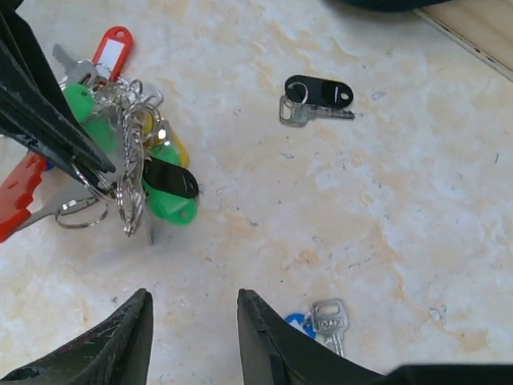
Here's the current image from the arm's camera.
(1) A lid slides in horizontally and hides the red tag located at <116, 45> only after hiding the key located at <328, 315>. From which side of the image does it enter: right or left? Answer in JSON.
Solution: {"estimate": "right"}
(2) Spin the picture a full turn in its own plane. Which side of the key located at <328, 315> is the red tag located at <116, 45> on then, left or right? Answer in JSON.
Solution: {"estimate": "left"}
